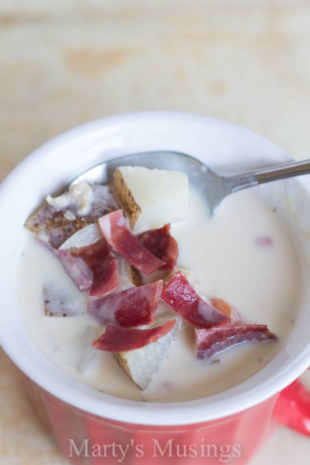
The diced potato piece at (x=152, y=195) measures 27 millimeters across.
The direct distance between the diced potato piece at (x=152, y=195) and the bacon bit at (x=130, y=337) works out to 72 millimeters.
The estimated length of the bacon bit at (x=130, y=337) is 29 millimeters.
Of the diced potato piece at (x=152, y=195) and the bacon bit at (x=130, y=337), the one farther from the camera is the diced potato piece.
The length of the creamy white soup at (x=216, y=269) is about 106 millimeters.
